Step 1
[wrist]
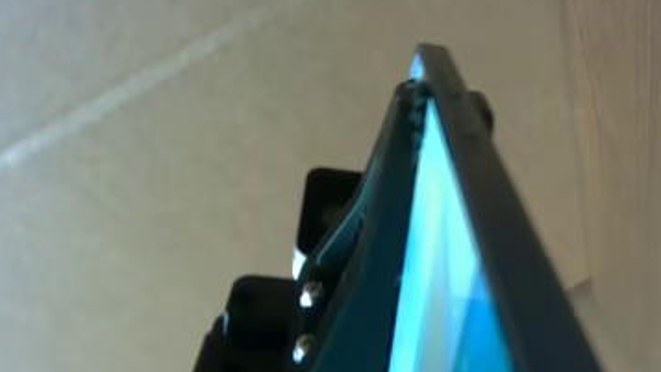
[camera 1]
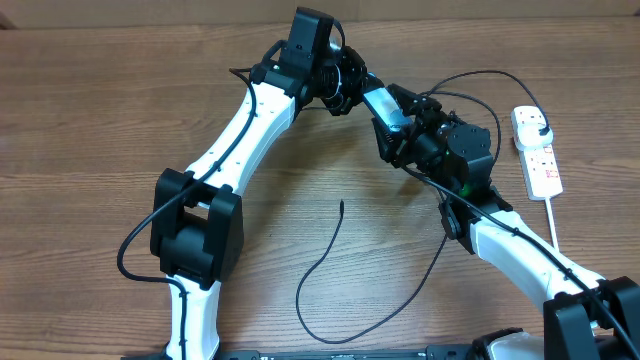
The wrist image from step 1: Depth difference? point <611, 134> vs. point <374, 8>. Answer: 7.0 cm
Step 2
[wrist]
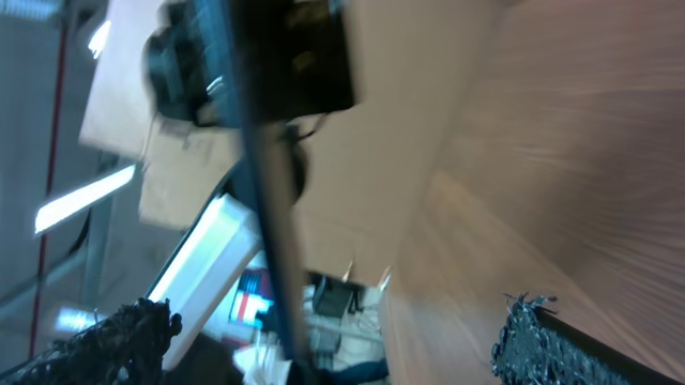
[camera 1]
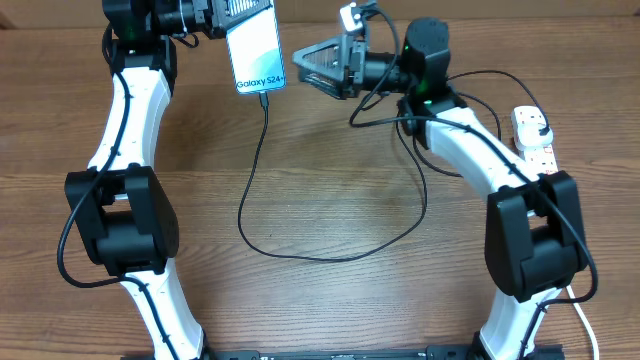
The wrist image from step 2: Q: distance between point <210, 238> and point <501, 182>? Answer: 45.9 cm
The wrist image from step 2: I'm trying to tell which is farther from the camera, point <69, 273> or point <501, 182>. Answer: Point <69, 273>
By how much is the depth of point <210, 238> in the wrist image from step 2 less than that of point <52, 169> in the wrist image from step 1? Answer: 19.6 cm
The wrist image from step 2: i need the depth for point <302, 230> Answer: 89.1 cm
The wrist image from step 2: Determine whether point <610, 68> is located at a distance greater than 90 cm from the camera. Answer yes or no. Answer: No
